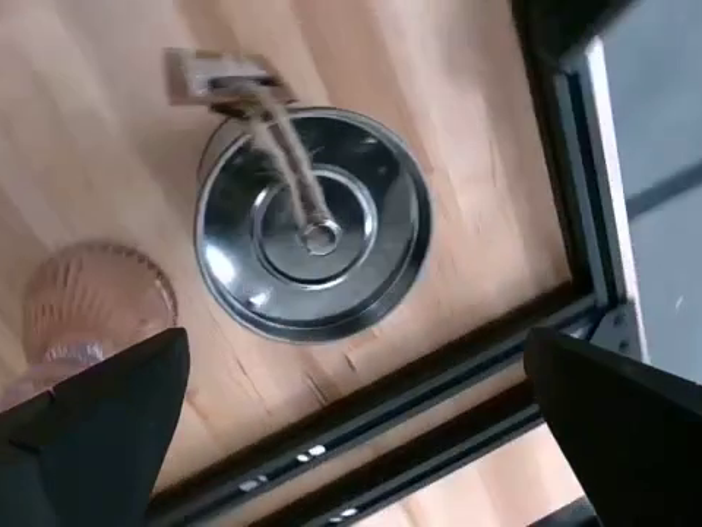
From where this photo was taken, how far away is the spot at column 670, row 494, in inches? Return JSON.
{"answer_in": 2.8}
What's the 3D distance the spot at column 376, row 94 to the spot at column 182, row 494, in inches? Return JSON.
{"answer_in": 9.5}
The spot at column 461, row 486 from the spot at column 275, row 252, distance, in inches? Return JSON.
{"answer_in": 9.4}
